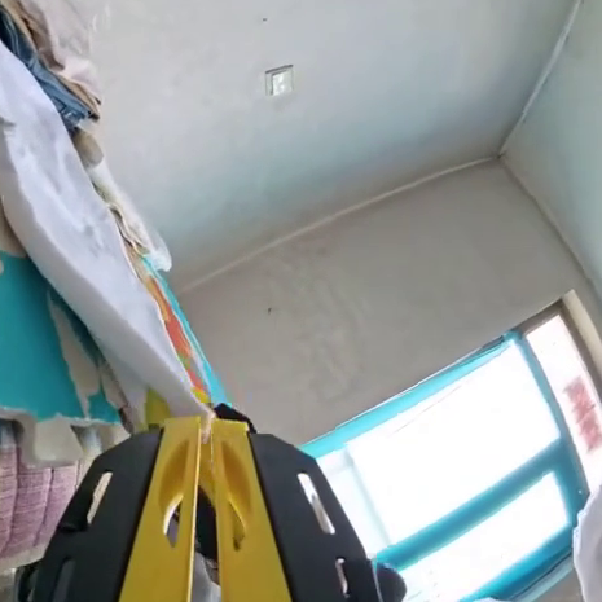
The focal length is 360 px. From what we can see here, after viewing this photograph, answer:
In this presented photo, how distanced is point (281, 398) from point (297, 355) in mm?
264

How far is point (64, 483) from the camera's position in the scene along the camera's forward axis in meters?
0.187

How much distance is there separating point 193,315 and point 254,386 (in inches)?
22.75

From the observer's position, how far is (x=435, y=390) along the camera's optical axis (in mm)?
2190

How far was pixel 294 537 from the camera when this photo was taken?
0.226ft

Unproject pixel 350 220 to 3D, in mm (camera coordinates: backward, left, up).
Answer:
(-2457, -328, 530)

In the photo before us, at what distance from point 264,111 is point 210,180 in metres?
0.382

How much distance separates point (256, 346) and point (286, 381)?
268mm

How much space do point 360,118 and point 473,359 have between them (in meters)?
1.505

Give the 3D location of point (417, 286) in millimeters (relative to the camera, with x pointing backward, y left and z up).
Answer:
(-2294, -721, 112)

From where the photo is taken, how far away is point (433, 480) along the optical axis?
202.9 cm

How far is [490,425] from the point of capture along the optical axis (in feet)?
7.151

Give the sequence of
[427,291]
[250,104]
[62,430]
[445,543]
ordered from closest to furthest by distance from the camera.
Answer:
[62,430], [250,104], [445,543], [427,291]

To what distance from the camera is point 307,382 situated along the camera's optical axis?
2.045 meters

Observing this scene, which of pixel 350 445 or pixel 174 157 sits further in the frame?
pixel 350 445

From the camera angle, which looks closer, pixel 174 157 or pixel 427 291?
pixel 174 157

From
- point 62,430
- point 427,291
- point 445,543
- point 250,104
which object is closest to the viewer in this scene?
point 62,430

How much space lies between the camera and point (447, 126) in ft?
6.875

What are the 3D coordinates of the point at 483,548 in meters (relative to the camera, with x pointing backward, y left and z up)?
(-1.844, -1.261, -1.421)

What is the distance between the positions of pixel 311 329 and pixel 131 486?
2101 mm

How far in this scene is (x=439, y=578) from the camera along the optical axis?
5.777 ft

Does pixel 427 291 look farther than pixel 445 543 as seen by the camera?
Yes

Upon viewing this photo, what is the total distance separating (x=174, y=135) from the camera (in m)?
1.288
